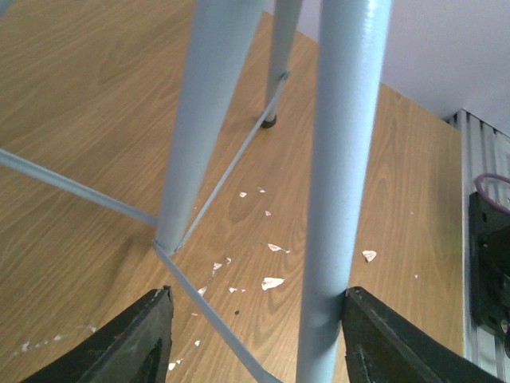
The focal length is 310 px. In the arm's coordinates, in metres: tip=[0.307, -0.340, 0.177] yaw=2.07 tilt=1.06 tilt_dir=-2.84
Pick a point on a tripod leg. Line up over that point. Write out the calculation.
Tripod leg: at (343, 159)
Where the gripper would land: (183, 361)
Error right in the image ≈ 0.006 m
Error up in the image ≈ 0.023 m
Image right, in the arm's axes = (cos(yaw), sin(yaw)) = (cos(2.07), sin(2.07)) = (-0.479, 0.878)
Image up, in the arm's axes = (-sin(yaw), cos(yaw)) = (-0.878, -0.479)
Move = error right * image right + error up * image up = 0.006 * (-0.479, 0.878) + 0.023 * (-0.878, -0.479) = (-0.023, -0.006) m
New position = tip + move = (0.307, -0.340) + (-0.023, -0.006) = (0.284, -0.346) m
Distance to move = sqrt((-0.023)^2 + (-0.006)^2) = 0.024 m
Lined up to begin with (within 0.02 m)? 0.024 >= 0.02, so no
